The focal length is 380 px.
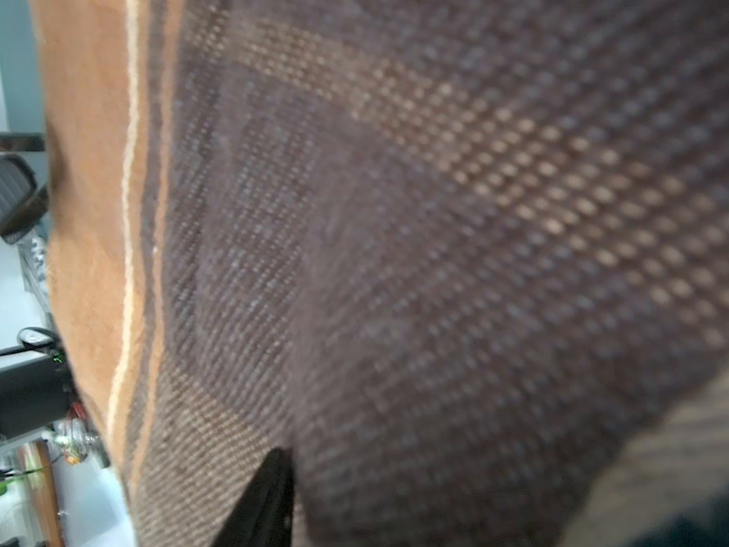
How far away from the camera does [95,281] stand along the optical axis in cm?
14.9

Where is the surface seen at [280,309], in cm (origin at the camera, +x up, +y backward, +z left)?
(-0.8, -9.1, 2.1)

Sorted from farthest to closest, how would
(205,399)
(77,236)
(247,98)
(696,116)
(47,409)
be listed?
1. (47,409)
2. (77,236)
3. (205,399)
4. (247,98)
5. (696,116)

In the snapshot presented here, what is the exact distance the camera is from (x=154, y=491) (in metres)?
0.132

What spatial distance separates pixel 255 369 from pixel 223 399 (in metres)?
0.019

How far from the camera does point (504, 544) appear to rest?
0.066 meters

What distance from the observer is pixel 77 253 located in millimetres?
157

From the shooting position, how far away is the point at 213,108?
0.082 meters

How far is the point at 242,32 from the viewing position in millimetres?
72

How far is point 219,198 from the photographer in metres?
0.089

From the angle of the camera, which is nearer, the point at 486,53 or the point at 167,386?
the point at 486,53

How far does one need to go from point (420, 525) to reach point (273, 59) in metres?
0.086

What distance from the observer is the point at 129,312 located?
0.135 meters

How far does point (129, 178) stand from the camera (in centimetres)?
11.5

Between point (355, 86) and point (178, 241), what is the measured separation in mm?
71

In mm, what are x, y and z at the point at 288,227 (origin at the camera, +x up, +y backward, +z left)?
(10, -82, 17)

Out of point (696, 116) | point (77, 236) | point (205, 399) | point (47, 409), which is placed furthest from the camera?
point (47, 409)

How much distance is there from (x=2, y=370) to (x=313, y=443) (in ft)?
1.325

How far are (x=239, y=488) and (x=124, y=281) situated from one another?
8.1cm

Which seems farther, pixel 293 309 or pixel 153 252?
pixel 153 252

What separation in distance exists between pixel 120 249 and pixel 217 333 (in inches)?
2.31

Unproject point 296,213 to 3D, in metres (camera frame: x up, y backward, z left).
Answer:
(0.012, -0.079, 0.015)

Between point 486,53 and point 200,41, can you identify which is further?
point 200,41
